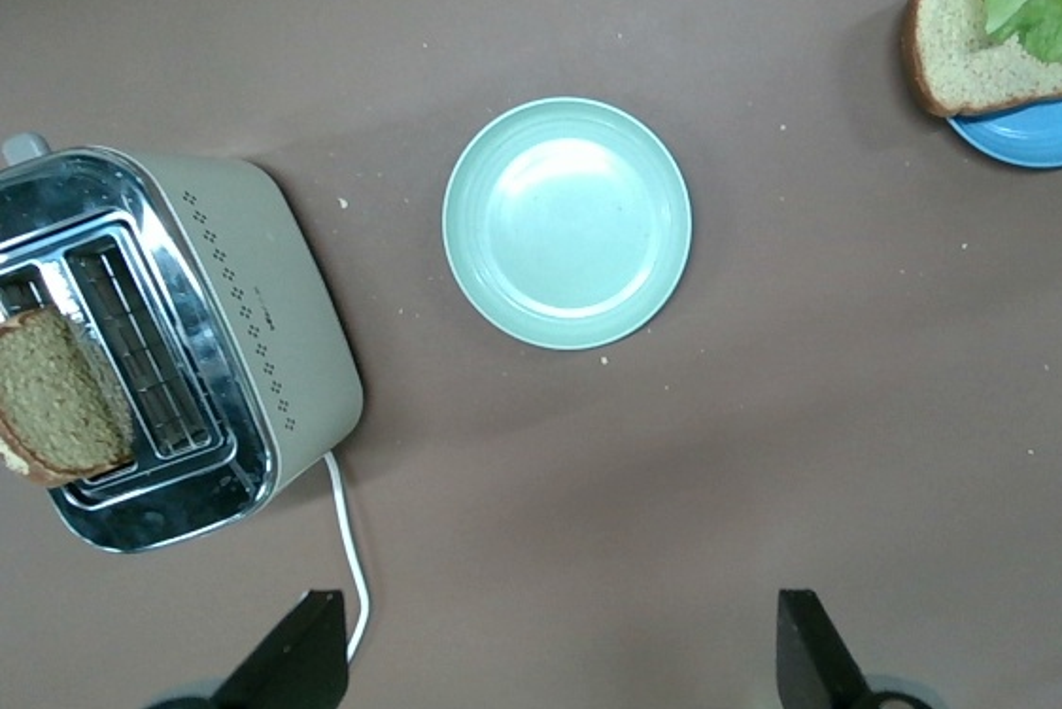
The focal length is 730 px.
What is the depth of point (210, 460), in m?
0.458
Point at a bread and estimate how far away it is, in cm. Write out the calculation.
Pixel: (65, 433)
Edges: (66, 318), (66, 483)
Apparent span = 483 − 318 = 165 px
Real span ≈ 10.5 cm
Distance = focal length × real span ÷ apparent span = 730 × 10.5 ÷ 165 = 46.5 cm
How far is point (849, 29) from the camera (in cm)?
57.6
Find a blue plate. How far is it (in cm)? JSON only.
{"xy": [1051, 135], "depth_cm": 57.6}
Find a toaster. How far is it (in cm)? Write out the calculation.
Pixel: (178, 263)
Edges: (125, 153), (228, 523)
Apparent span = √((228 − 125)² + (523 − 153)²) = 384 px
Real span ≈ 23.5 cm
Distance = focal length × real span ÷ apparent span = 730 × 23.5 ÷ 384 = 44.7 cm
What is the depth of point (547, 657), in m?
0.681
